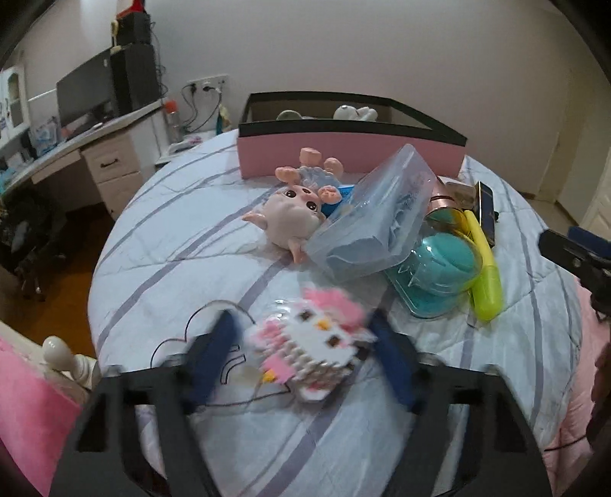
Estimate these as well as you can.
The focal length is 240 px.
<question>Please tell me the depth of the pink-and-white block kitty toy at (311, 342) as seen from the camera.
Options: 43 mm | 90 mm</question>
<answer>90 mm</answer>
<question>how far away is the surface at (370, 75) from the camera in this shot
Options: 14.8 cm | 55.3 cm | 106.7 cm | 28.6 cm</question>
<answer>106.7 cm</answer>
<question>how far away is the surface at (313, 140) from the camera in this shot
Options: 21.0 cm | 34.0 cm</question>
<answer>21.0 cm</answer>
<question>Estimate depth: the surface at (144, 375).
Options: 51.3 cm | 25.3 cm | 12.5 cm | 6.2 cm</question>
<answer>6.2 cm</answer>
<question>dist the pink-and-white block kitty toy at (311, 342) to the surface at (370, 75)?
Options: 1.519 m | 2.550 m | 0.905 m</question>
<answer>1.519 m</answer>
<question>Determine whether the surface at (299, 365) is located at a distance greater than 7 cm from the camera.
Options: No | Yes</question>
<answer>Yes</answer>
